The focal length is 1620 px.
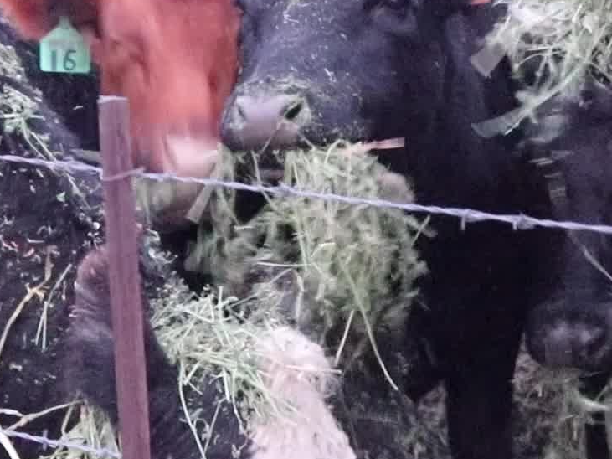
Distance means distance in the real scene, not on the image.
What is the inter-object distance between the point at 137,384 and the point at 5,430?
2.36 ft

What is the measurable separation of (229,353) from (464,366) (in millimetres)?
2072

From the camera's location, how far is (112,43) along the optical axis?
5.31 metres

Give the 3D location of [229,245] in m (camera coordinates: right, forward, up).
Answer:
(-0.21, 4.42, -0.04)

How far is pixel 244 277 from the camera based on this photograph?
171 inches

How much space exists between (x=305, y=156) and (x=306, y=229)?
195mm

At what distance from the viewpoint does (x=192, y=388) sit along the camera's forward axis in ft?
10.6

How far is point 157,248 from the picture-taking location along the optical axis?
3.72 meters

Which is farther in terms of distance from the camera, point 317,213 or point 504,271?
point 504,271

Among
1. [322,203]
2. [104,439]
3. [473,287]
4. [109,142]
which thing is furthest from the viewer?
[473,287]

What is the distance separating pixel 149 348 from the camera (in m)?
3.19

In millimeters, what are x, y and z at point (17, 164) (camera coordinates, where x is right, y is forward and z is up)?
(-651, 3676, 146)

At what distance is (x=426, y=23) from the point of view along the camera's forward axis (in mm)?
4619

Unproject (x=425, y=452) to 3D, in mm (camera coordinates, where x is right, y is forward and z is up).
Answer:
(369, 5001, -687)

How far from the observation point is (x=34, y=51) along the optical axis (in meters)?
5.70

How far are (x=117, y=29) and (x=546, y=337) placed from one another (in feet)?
5.75

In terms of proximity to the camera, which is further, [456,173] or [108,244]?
[456,173]

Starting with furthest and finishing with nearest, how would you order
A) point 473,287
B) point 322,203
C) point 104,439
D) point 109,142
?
point 473,287 > point 322,203 > point 104,439 > point 109,142

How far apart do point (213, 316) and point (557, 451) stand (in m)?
1.93

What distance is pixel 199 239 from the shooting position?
182 inches

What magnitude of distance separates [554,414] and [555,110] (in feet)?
4.88

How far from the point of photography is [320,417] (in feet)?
10.9
